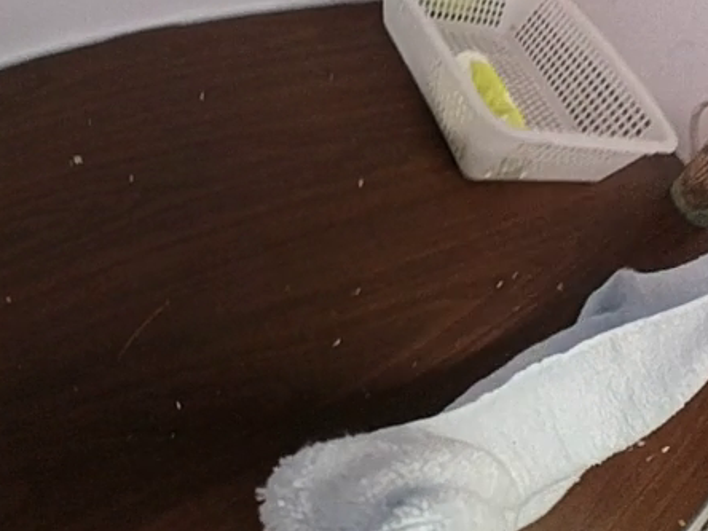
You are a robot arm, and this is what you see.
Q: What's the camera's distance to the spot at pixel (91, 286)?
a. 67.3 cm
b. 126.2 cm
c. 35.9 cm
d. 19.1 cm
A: c. 35.9 cm
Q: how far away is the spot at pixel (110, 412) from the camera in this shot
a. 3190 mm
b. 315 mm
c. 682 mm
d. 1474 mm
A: b. 315 mm
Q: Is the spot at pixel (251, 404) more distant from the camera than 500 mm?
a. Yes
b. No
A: b. No
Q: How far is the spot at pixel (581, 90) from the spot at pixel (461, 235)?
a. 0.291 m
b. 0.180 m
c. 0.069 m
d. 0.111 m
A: a. 0.291 m
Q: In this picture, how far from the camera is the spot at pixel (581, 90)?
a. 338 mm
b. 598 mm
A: b. 598 mm
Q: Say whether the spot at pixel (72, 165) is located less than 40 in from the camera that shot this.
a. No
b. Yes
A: b. Yes
